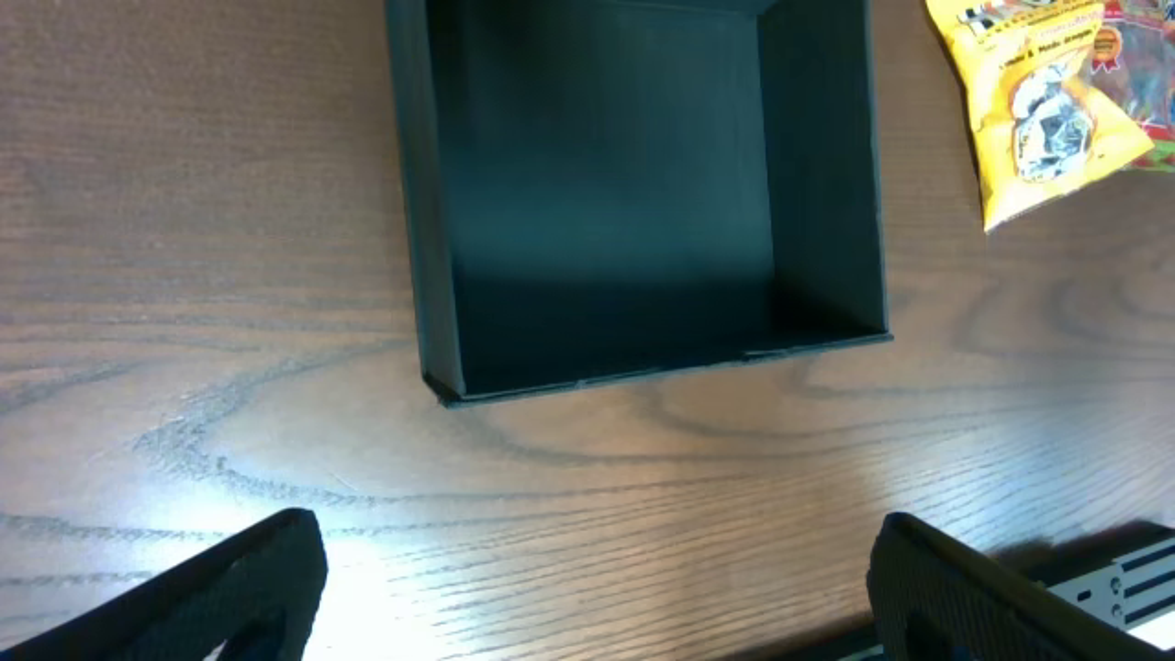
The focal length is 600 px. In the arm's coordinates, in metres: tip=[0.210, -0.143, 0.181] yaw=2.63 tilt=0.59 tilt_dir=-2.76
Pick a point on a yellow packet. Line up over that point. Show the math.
Yellow packet: pixel (1058, 138)
Going straight down, the gripper lands at: (429, 399)
Gap right in the image ≈ 0.375 m
Gap up in the image ≈ 0.155 m
Image right, in the arm's axes = (cos(yaw), sin(yaw)) = (cos(2.63), sin(2.63)) = (-0.872, 0.490)
Image up, in the arm's axes = (-sin(yaw), cos(yaw)) = (-0.490, -0.872)
Move = gap right × image right + gap up × image up = 0.375 × (-0.872, 0.490) + 0.155 × (-0.490, -0.872) = (-0.403, 0.049) m
New position = tip + move = (0.210, -0.143) + (-0.403, 0.049) = (-0.193, -0.094) m
Distance to move = √((-0.403)² + 0.049²) = 0.406 m
Lined up to begin with (within 0.02 m)? 0.406 ≥ 0.02, so no
